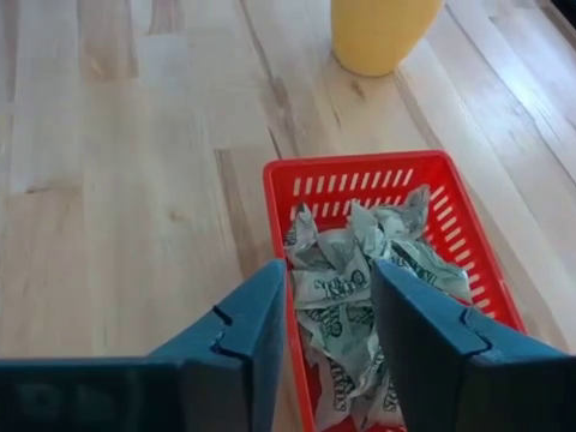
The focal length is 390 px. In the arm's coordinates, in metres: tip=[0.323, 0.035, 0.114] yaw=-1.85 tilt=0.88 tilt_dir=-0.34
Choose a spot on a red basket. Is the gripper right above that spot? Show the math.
Red basket: at (372, 179)
Going straight down, the gripper lands at: (305, 351)
Error right in the picture ≈ 0.039 m
Error up in the picture ≈ 0.096 m
Picture right, in the arm's axes = (cos(yaw), sin(yaw)) = (cos(-1.85), sin(-1.85)) = (-0.276, -0.961)
Picture up, in the arm's axes = (-sin(yaw), cos(yaw)) = (0.961, -0.276)
Move = error right × picture right + error up × picture up = 0.039 × (-0.276, -0.961) + 0.096 × (0.961, -0.276) = (0.081, -0.064) m
New position = tip + move = (0.323, 0.035) + (0.081, -0.064) = (0.404, -0.029) m
Distance to move = √(0.081² + (-0.064)²) = 0.103 m
Lined up (within 0.02 m)? 0.103 ≥ 0.02, so no
